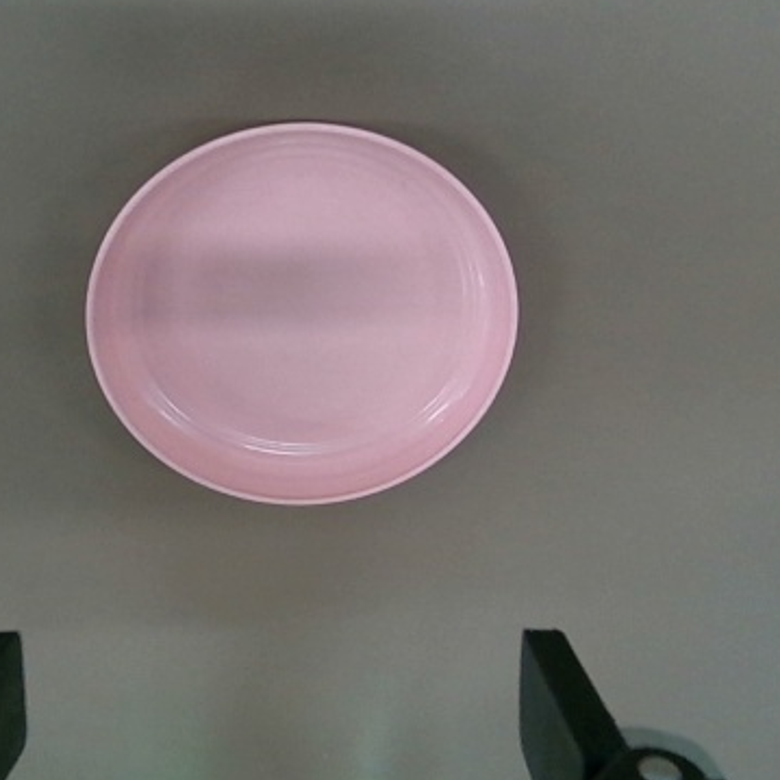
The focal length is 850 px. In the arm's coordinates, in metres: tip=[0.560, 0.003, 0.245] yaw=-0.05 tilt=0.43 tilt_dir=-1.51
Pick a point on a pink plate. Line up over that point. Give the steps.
Pink plate: at (303, 313)
Going straight down, the gripper lands at: (273, 193)
Offset right in the picture ≈ 0.011 m
Offset up in the picture ≈ -0.063 m
Picture right, in the arm's axes = (cos(yaw), sin(yaw)) = (cos(-0.05), sin(-0.05)) = (0.999, -0.050)
Picture up, in the arm's axes = (-sin(yaw), cos(yaw)) = (0.050, 0.999)
Move = offset right × picture right + offset up × picture up = 0.011 × (0.999, -0.050) + (-0.063) × (0.050, 0.999) = (0.008, -0.063) m
Target = tip + move = (0.560, 0.003) + (0.008, -0.063) = (0.568, -0.060) m
Length of the move = √(0.008² + (-0.063)²) = 0.064 m
Lined up before moving (within 0.02 m)? 0.064 ≥ 0.02, so no
